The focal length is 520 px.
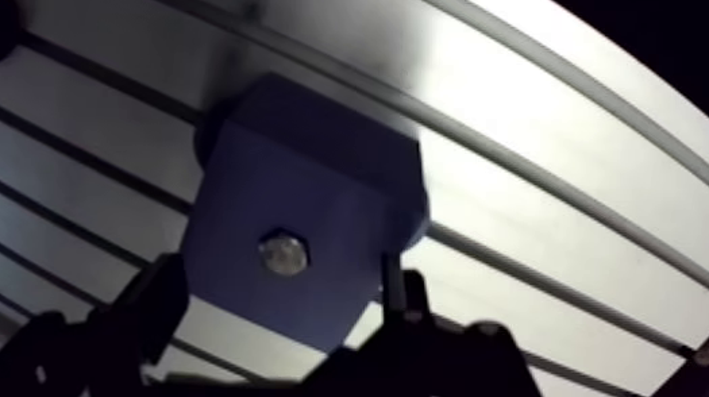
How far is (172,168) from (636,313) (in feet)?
0.897

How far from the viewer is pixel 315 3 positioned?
0.211 meters

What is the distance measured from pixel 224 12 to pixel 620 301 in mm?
260

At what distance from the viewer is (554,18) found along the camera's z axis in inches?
8.01

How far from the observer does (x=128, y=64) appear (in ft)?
0.751

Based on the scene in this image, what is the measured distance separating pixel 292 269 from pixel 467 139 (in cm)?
10.7

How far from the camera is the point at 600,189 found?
0.237 meters

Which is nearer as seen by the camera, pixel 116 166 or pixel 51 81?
pixel 51 81

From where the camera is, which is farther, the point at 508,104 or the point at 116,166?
the point at 116,166

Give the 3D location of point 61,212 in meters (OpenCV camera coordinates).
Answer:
(-0.175, 0.007, 0.273)

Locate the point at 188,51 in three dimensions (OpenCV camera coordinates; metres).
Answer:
(-0.077, -0.068, 0.225)

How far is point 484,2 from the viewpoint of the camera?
0.669 ft

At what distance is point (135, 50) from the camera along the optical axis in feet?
0.741

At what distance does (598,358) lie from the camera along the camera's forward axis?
11.26 inches

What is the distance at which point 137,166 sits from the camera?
10.00 inches

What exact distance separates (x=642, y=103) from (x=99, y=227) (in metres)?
0.296

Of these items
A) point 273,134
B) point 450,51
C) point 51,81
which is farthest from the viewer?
point 51,81

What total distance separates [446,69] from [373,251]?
90 mm

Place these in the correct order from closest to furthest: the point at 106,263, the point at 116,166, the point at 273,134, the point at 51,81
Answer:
the point at 273,134 → the point at 51,81 → the point at 116,166 → the point at 106,263

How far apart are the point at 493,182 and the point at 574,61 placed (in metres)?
0.070

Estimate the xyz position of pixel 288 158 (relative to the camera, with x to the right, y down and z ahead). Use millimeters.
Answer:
(-22, -13, 169)

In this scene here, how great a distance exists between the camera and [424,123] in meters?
0.234

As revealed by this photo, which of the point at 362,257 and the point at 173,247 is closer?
the point at 362,257
